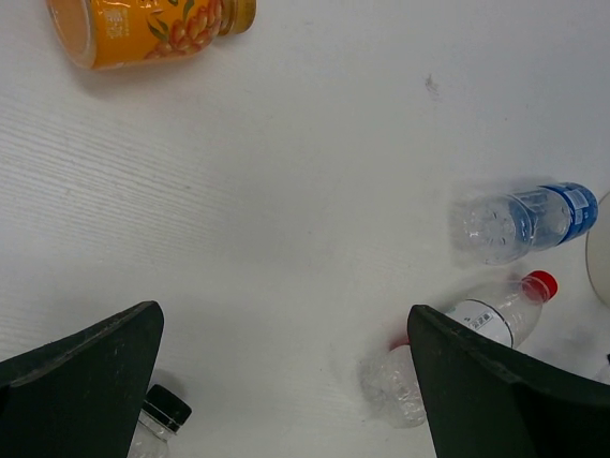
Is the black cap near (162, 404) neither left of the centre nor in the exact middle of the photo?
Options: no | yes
no
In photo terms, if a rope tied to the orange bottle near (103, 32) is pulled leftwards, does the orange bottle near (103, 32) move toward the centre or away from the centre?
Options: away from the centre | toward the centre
away from the centre
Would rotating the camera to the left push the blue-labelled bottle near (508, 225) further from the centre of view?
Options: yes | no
yes
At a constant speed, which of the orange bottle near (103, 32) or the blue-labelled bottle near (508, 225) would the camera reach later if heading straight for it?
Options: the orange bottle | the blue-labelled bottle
the blue-labelled bottle
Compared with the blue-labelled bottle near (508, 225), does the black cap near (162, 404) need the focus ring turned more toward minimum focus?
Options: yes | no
yes
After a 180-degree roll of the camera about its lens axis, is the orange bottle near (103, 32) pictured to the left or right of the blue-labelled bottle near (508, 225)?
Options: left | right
right
